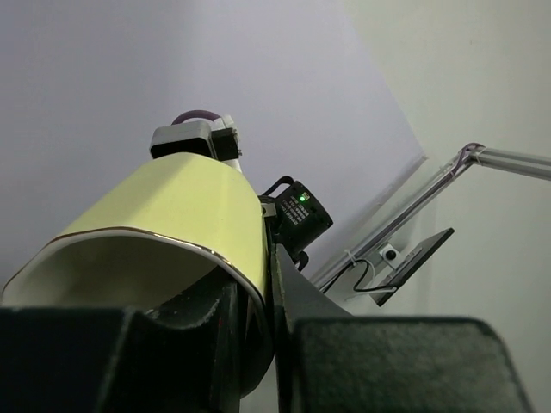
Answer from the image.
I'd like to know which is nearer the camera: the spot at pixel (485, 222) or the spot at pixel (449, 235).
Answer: the spot at pixel (449, 235)
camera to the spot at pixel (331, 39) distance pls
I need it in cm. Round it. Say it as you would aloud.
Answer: seventy-one centimetres
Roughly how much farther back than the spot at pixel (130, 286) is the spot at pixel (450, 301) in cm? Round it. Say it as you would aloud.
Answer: ninety-five centimetres
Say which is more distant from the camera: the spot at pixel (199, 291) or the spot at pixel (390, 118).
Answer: the spot at pixel (390, 118)
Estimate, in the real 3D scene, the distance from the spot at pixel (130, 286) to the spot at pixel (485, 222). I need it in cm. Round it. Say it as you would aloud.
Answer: one hundred sixteen centimetres
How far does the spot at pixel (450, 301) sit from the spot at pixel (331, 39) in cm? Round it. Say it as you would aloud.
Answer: eighty-nine centimetres
